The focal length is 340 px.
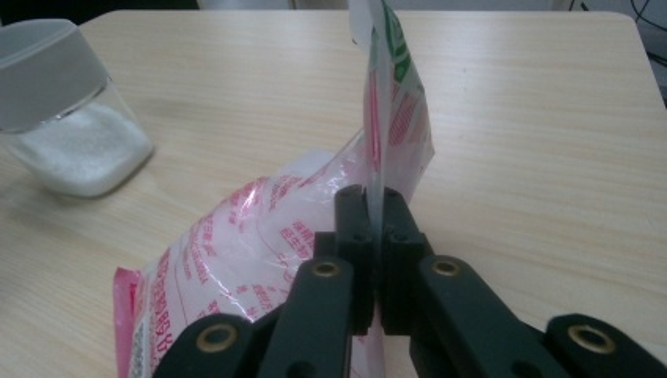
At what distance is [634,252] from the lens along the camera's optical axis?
6.78 inches

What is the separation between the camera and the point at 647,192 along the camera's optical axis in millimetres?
195

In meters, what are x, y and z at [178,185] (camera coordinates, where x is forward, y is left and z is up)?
(0.257, 0.116, 0.003)

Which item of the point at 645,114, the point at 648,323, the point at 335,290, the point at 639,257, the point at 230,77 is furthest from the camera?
the point at 230,77

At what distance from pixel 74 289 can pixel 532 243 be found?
26.5 centimetres

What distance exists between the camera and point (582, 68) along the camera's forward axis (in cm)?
29.3

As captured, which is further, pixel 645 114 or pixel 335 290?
pixel 645 114

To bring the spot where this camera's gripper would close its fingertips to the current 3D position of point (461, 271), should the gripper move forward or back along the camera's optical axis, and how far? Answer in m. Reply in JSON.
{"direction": "back", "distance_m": 0.044}

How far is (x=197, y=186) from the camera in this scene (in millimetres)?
252

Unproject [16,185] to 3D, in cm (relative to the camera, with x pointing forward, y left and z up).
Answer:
(28.6, 26.6, 0.3)

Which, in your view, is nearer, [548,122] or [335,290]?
[335,290]

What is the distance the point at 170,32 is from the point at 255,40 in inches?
6.22

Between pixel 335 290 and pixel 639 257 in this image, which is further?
pixel 639 257

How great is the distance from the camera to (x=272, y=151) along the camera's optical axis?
268 mm

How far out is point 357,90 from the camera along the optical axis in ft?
1.033

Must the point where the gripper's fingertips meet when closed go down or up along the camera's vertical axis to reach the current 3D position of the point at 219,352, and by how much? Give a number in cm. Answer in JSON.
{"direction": "down", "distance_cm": 1.8}

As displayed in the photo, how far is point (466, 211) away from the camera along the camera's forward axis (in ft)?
0.671

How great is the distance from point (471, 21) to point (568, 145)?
0.227 m

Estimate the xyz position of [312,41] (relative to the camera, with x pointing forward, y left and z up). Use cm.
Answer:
(40.8, 2.4, 17.6)

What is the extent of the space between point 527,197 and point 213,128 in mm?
252

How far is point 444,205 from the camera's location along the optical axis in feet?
0.690

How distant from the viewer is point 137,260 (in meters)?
0.211

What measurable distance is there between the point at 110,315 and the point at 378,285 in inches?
6.93

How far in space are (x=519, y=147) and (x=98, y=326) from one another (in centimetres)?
28.1

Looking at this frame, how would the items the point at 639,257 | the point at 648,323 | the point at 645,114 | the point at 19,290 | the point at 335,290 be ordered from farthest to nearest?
the point at 645,114 → the point at 19,290 → the point at 639,257 → the point at 648,323 → the point at 335,290

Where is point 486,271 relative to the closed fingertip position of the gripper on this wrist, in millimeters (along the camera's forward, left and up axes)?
(64, -71, -36)

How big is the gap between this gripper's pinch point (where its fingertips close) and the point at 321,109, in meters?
0.205
